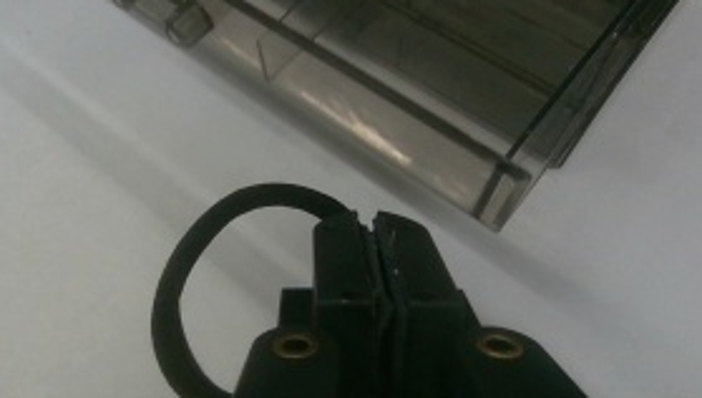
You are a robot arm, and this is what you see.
The point at (21, 64) vs the point at (582, 76): is the first one farther from the camera? True or false? True
How far from the drawer at (371, 81) is the point at (343, 321) (cm)? 6.8
Which is farther away in this picture, the drawer at (371, 81) or the point at (607, 182)? point at (607, 182)
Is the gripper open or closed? The gripper is closed or very nearly closed.
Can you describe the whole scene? A dark gripper with two brass-coloured rings comes in from the bottom of the view, with a black cable curving out to its left. Beyond it, a smoky, see-through plastic box or drawer is partly in view at the top. The surface around them is plain and whitish, with soft shadows.
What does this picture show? A black gripper with a looping black cable points toward a see-through, smoky grey plastic container on a pale surface.
